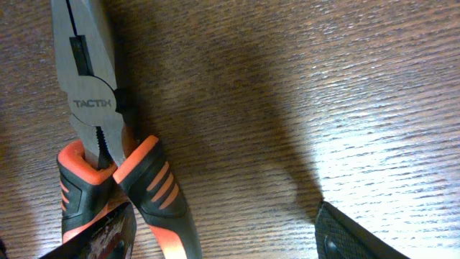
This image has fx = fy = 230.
**need to line the fingers up with the pliers, which way, left or right?
a: right
b: left**
b

**you need to point at the pliers - up or down in your camera picture?
a: up
b: down**
a

